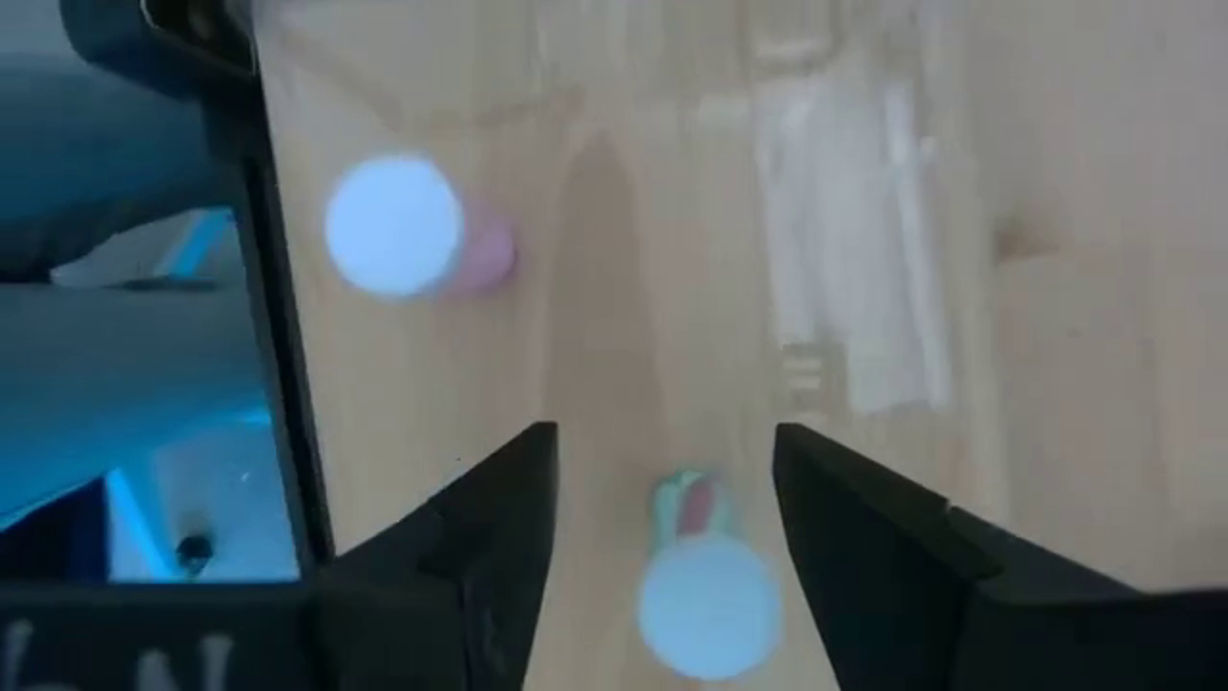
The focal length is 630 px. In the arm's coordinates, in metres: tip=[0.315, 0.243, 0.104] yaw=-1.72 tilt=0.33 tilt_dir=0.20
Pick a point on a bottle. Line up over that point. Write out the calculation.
Bottle: at (708, 588)
Where the gripper would land: (680, 395)
Gap right in the picture ≈ 0.006 m
Gap up in the picture ≈ -0.028 m
Picture right, in the arm's axes = (cos(yaw), sin(yaw)) = (cos(-1.72), sin(-1.72)) = (-0.149, -0.989)
Picture up, in the arm's axes = (-sin(yaw), cos(yaw)) = (0.989, -0.149)
Move = gap right × picture right + gap up × picture up = 0.006 × (-0.149, -0.989) + (-0.028) × (0.989, -0.149) = (-0.029, -0.002) m
New position = tip + move = (0.315, 0.243) + (-0.029, -0.002) = (0.286, 0.241) m
Distance to move = √((-0.029)² + (-0.002)²) = 0.029 m
Already lined up (within 0.02 m)? 0.029 ≥ 0.02, so no
